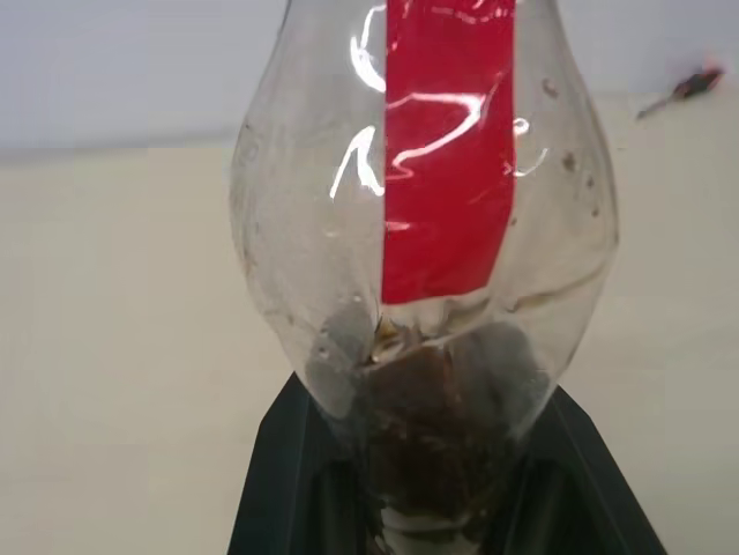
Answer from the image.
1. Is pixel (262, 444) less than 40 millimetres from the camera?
no
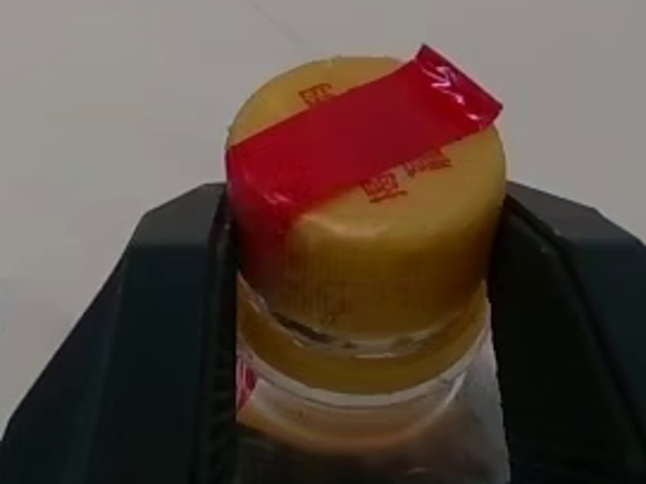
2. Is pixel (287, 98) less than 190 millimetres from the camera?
yes
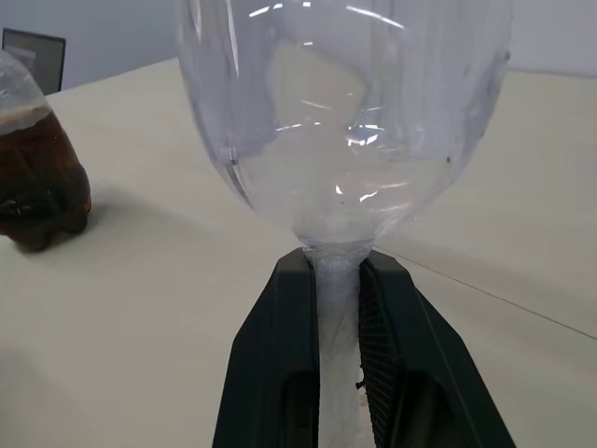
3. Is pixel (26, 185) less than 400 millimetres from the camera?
yes
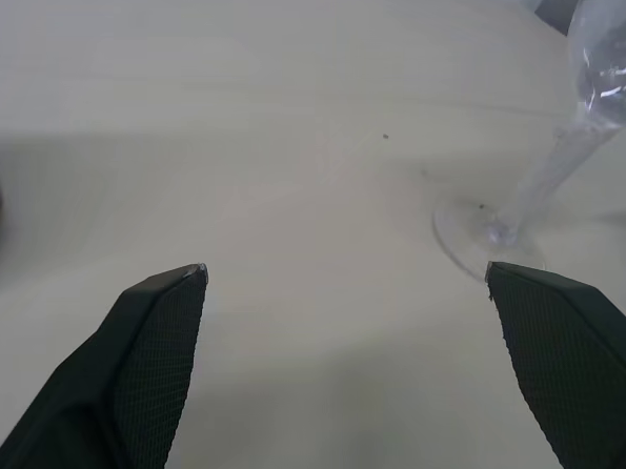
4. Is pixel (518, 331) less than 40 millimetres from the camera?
no
